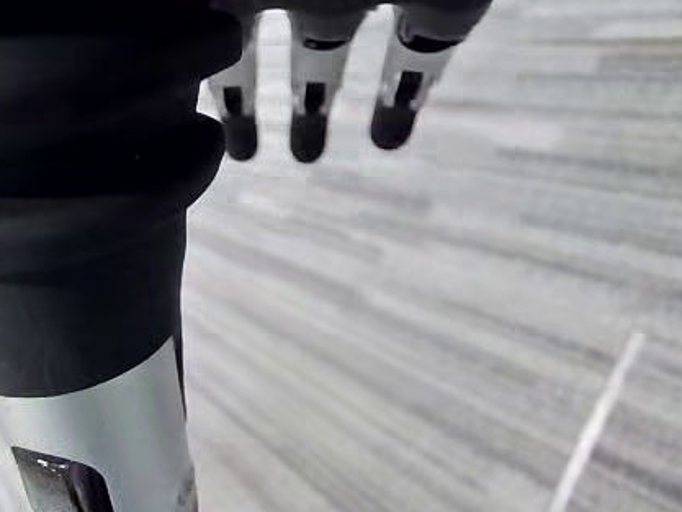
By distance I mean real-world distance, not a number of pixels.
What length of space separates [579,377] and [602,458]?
2.73 inches

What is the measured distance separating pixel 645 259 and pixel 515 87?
0.270 metres

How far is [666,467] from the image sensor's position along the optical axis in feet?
1.434

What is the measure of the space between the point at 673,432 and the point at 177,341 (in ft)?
1.605

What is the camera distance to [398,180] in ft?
2.271

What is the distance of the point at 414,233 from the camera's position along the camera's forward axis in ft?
2.117

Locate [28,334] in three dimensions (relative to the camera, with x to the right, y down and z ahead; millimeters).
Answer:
(-37, 9, 56)

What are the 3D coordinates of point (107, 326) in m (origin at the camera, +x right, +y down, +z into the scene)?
(-0.029, 0.009, 0.060)

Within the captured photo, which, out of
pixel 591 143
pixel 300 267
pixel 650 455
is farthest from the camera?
pixel 300 267

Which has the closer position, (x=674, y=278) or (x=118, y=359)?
(x=118, y=359)

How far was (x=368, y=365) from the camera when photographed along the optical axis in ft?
2.004

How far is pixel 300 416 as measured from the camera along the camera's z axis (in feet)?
2.085

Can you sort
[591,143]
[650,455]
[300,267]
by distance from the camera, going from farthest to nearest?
[300,267] → [591,143] → [650,455]

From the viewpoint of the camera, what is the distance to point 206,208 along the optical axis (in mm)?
917

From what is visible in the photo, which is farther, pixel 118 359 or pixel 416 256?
pixel 416 256

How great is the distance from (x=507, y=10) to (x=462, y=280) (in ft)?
1.315

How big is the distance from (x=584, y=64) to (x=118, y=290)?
0.676 m

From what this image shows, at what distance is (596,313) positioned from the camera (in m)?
0.505

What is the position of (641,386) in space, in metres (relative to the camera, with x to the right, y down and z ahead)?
(0.259, 0.112, 0.466)

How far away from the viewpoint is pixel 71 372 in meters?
0.060

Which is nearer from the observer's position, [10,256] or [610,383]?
[10,256]

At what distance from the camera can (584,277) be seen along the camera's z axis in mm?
522

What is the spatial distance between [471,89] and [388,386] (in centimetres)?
40.9
